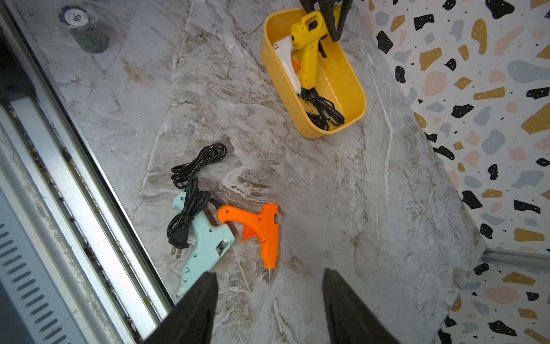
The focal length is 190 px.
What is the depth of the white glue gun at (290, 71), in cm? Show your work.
Actual size ≈ 11.4 cm
Edges: (281, 39), (297, 94)
Size in the image = √((297 - 281)² + (94 - 39)²) = 57 px
Depth = focal length · actual size / size in the image = 190 · 11.4 / 57 = 38.0 cm
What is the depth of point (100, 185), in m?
0.28
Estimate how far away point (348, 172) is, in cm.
43.7
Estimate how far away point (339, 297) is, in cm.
7.6
